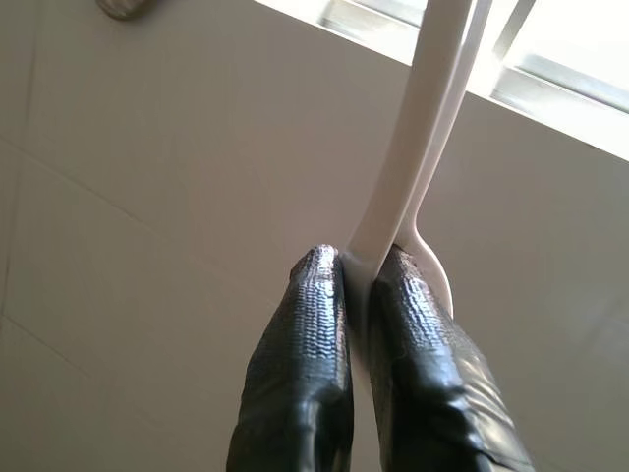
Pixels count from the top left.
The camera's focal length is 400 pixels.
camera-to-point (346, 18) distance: 37.1 centimeters
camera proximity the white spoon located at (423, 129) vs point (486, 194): the white spoon located at (423, 129)
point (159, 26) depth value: 34.1 centimeters
